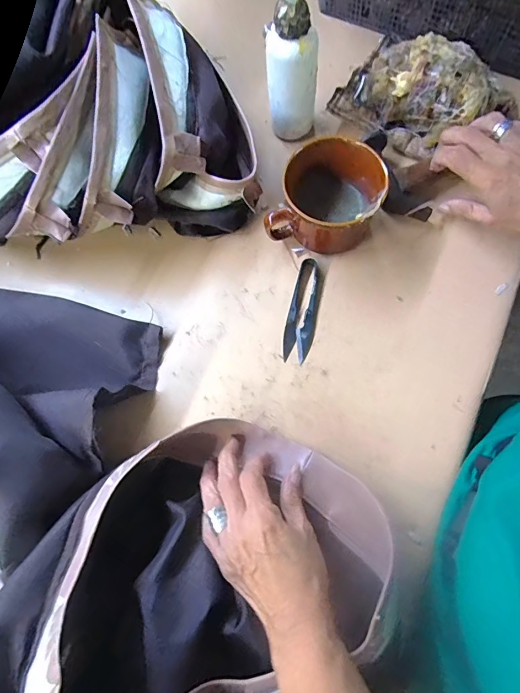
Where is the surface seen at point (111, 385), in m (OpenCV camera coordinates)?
(-0.133, 0.036, 0.359)

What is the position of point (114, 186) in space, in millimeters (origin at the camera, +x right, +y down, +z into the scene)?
(-117, -130, 325)

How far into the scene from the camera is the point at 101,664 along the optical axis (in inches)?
12.18

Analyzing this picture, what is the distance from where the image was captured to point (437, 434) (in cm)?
33.3

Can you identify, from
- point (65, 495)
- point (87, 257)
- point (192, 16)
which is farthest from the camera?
point (192, 16)

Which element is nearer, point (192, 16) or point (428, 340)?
point (428, 340)

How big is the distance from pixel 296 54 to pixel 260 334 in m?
0.239

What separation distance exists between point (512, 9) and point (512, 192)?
194 millimetres

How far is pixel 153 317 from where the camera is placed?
0.384 m

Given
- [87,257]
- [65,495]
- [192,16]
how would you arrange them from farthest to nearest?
[192,16]
[87,257]
[65,495]

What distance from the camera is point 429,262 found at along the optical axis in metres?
0.380

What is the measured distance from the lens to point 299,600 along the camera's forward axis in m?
0.254

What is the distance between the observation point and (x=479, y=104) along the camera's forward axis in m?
0.364

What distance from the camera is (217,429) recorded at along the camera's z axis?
0.339 m

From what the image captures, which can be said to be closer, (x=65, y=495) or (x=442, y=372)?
(x=65, y=495)

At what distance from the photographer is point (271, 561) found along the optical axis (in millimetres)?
264

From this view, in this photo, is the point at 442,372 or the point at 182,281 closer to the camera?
the point at 442,372

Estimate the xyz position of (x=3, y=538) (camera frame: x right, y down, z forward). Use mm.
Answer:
(-174, 130, 270)

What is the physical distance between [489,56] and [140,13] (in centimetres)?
35.9

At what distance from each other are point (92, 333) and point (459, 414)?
333 millimetres

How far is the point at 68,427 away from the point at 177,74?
11.83 inches

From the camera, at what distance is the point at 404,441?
1.103ft

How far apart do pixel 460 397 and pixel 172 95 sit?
35.0 cm
